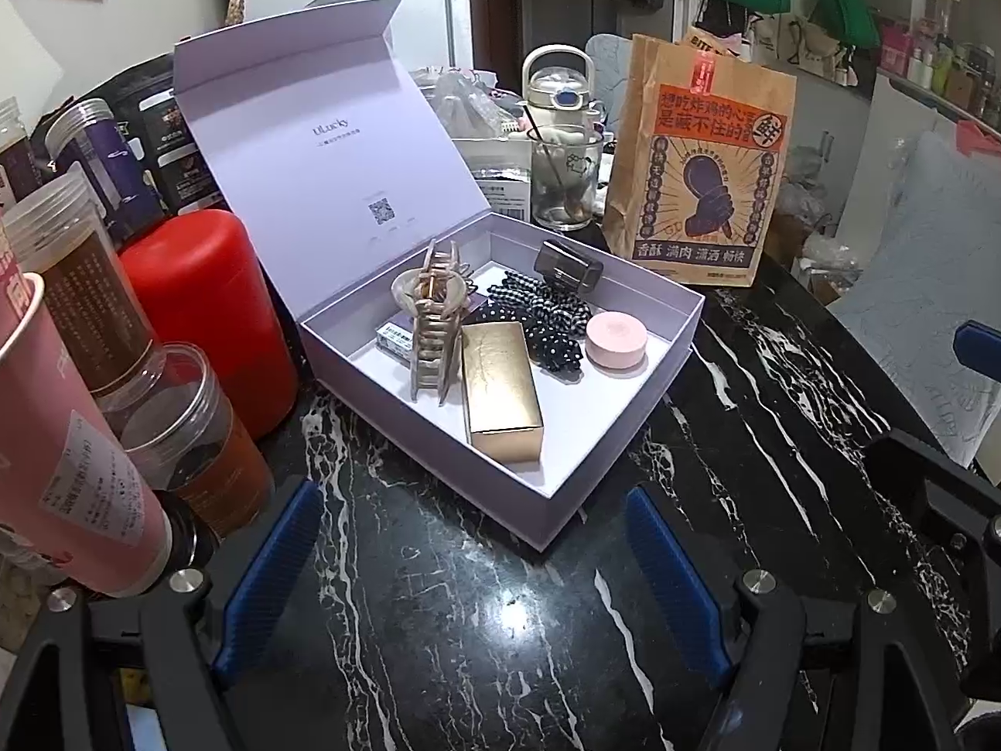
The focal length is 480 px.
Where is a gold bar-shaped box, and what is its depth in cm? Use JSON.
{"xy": [499, 390], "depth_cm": 30.0}
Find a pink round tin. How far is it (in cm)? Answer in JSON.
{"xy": [616, 340], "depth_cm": 35.4}
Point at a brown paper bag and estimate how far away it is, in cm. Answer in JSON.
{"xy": [698, 173], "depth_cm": 36.7}
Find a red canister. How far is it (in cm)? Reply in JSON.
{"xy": [199, 313], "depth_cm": 24.6}
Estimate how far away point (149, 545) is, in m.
0.162
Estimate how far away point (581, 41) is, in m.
2.683
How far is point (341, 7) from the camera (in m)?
0.324
